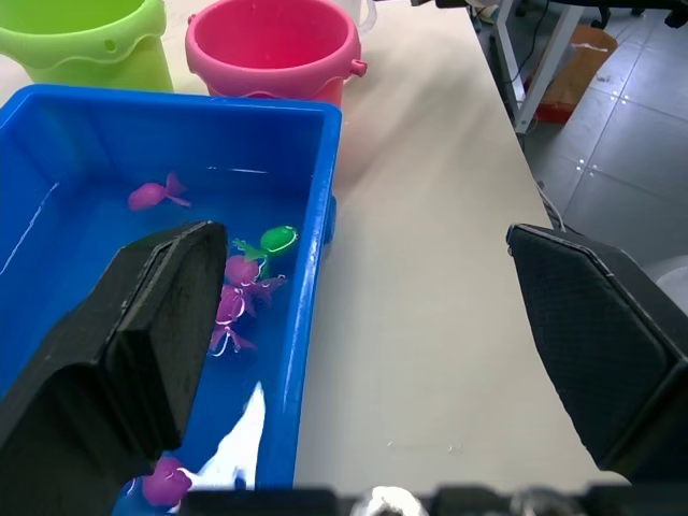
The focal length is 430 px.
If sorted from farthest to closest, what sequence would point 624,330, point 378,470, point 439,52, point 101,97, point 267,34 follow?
1. point 439,52
2. point 267,34
3. point 101,97
4. point 378,470
5. point 624,330

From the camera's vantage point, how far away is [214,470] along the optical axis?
0.192 meters

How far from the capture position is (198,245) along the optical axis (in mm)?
78

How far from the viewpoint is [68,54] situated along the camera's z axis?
0.863 ft

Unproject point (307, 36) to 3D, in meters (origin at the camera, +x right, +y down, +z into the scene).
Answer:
(-0.025, -0.165, 0.318)

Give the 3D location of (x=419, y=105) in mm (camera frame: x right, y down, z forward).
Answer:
(71, -135, 383)

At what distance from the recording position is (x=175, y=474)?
0.609 feet

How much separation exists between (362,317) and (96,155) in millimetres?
205

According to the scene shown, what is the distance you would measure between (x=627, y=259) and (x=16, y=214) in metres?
0.296

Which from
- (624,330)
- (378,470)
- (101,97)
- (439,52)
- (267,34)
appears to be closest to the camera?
(624,330)

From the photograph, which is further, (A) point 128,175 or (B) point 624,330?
(A) point 128,175

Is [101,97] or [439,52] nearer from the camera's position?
[101,97]

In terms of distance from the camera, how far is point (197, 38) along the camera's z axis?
27.4cm

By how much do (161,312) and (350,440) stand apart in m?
0.173

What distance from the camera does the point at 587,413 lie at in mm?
71

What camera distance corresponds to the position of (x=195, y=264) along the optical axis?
0.076 m

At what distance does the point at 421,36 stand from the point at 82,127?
35.4 cm

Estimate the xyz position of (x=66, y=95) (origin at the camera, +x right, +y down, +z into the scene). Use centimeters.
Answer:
(-16.4, -9.5, 24.9)

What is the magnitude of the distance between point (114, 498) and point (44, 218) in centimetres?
25.8

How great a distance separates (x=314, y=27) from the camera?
1.027 ft

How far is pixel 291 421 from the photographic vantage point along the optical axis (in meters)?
0.147

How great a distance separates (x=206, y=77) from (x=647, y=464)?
0.276m

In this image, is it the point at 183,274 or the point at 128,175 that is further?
the point at 128,175
